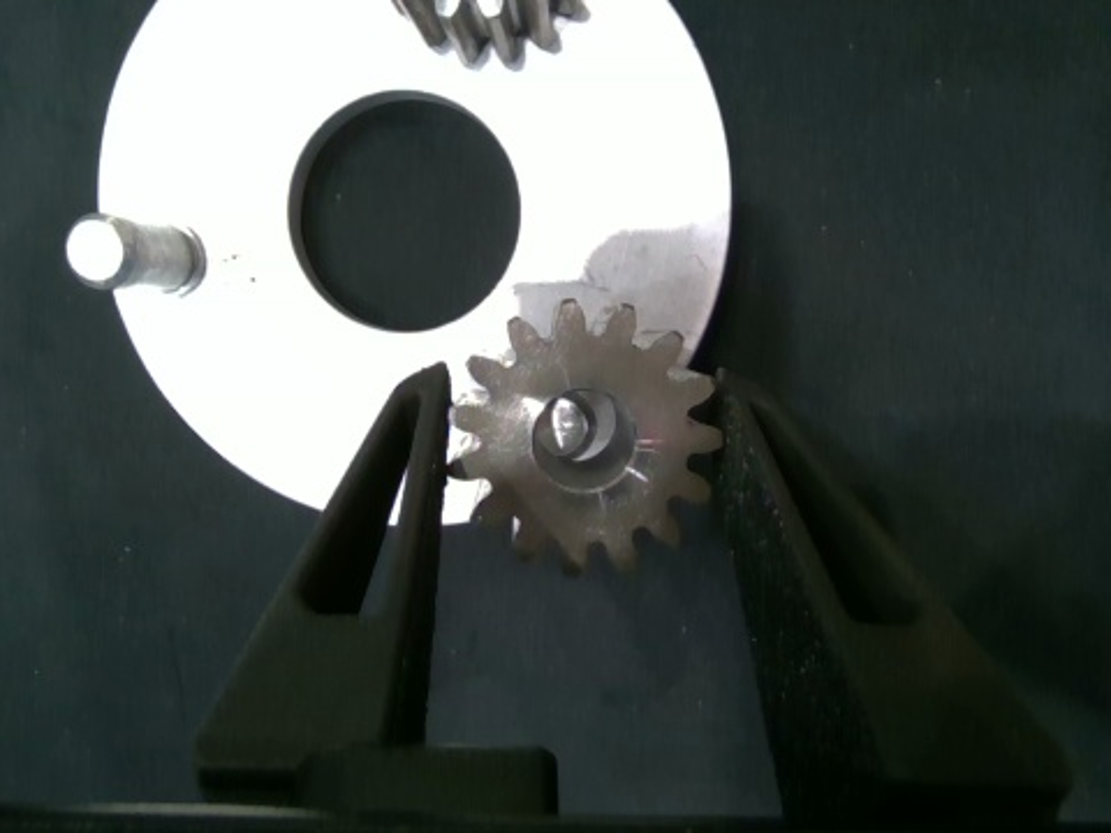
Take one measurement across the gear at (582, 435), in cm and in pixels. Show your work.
True span ≈ 3.7 cm
Opposite edges: (476, 440), (716, 429)
Apparent span = √((716 − 476)² + (440 − 429)²) = 240 px
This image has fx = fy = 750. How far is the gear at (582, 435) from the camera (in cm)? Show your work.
Depth = focal length × true span / apparent span = 750 × 3.7 / 240 = 11.6 cm
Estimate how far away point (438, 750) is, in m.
0.062
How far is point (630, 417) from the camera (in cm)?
11.3
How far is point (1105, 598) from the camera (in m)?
0.168
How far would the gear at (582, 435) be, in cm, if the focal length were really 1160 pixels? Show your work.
Depth = focal length × true span / apparent span = 1160 × 3.7 / 240 = 17.9 cm
